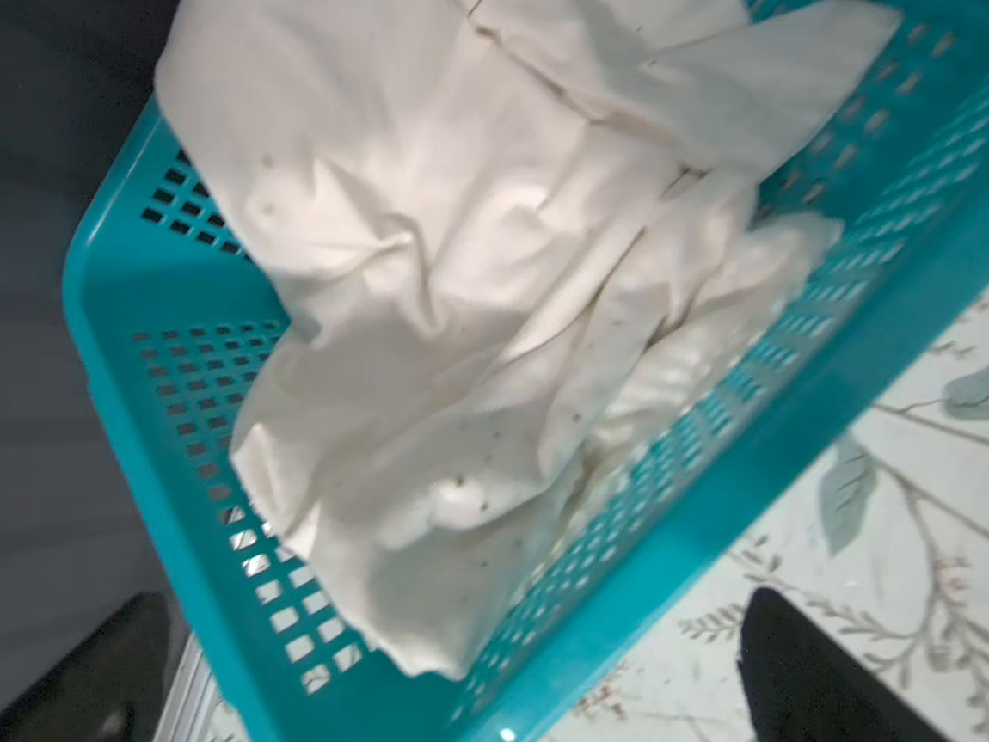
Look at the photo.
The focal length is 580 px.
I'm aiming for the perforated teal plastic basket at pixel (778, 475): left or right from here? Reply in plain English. Going by the photo, right.
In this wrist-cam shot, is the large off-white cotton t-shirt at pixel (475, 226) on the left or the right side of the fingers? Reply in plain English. Pretty sure it's right.
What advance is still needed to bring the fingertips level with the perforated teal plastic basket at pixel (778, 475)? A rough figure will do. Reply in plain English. That'd be 3 cm.
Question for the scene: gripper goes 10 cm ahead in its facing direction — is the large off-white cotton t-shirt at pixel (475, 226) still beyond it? yes
